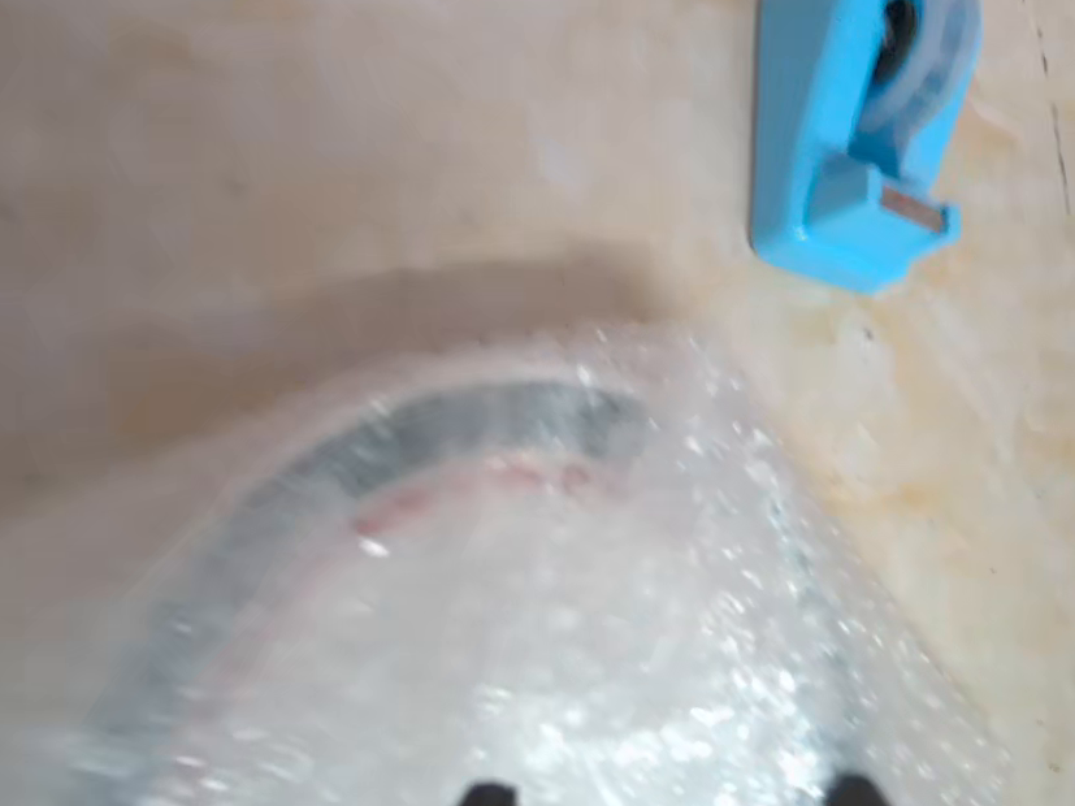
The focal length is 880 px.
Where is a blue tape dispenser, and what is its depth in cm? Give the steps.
Position in the image: (870, 5)
Endpoints: (756, 86), (959, 109)
Span in pixels = √((959 − 756)² + (109 − 86)²) = 204 px
True span ≈ 6.0 cm
Depth = focal length × true span ÷ span in pixels = 880 × 6.0 ÷ 204 = 25.9 cm
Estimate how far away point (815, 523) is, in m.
0.256
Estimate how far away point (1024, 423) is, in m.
0.308
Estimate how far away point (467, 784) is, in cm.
19.5
